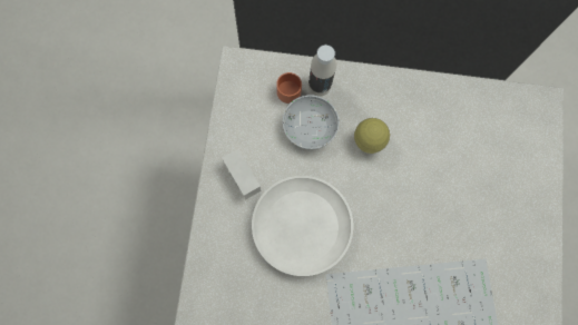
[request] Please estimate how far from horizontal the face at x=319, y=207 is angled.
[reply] 0 deg
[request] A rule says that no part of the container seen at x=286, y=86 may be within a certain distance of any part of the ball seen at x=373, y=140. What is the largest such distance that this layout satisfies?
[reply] 5 in
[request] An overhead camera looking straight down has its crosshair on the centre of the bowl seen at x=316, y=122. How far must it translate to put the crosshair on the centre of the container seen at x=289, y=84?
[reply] 3 in
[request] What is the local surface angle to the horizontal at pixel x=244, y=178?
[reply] 0 deg
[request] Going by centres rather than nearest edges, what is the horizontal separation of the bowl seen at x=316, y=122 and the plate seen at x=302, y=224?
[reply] 8 in
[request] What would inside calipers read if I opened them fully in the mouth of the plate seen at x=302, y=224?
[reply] 7 in
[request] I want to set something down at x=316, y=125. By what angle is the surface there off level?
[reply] 0 deg
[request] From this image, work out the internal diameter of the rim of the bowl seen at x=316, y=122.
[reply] 4 in
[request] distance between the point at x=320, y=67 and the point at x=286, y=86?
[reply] 5 in
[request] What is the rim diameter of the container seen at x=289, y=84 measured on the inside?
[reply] 2 in
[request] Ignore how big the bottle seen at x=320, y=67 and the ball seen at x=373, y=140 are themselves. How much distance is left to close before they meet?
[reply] 4 in
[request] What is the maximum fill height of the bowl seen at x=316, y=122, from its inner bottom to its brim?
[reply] 1 in
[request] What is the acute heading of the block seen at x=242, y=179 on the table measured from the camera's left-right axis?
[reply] 59 deg
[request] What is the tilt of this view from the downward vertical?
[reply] 17 deg
